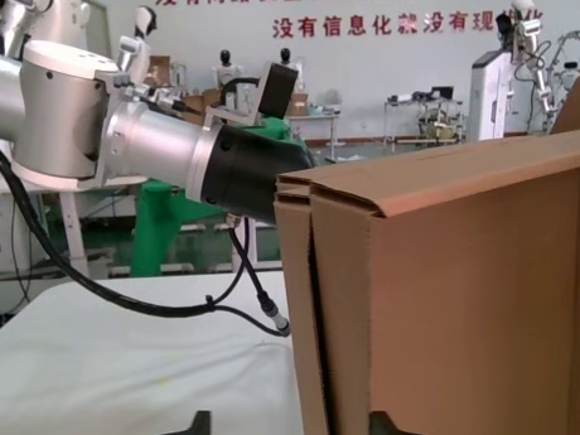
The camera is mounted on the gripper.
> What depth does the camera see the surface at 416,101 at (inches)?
202.0
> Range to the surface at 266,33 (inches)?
199.8
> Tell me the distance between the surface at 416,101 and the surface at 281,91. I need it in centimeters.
501.8
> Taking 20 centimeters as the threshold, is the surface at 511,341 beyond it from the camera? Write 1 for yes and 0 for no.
1
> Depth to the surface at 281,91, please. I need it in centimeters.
40.2
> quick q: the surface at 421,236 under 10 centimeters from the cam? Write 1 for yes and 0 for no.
0
